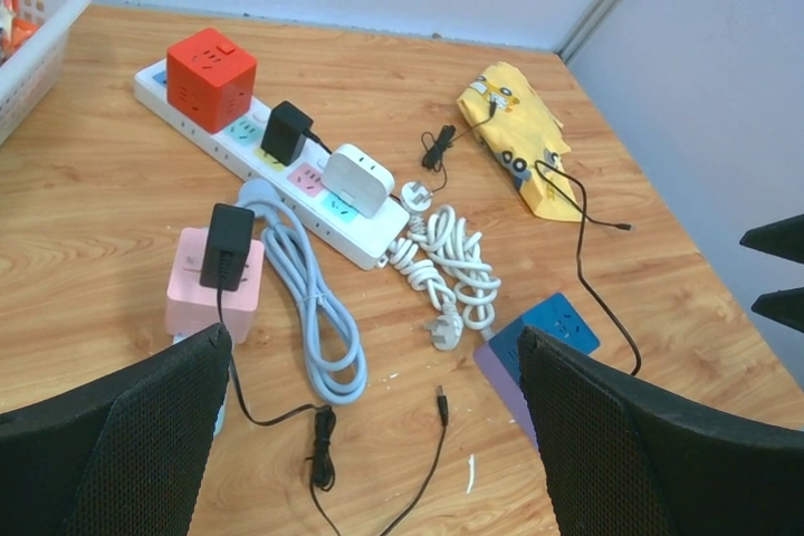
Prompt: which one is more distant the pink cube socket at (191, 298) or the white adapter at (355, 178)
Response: The white adapter.

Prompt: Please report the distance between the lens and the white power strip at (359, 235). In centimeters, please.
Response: 46.7 centimeters.

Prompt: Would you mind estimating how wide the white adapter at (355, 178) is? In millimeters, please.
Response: 66 millimeters.

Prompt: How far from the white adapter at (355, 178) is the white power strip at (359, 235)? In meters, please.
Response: 0.055 meters.

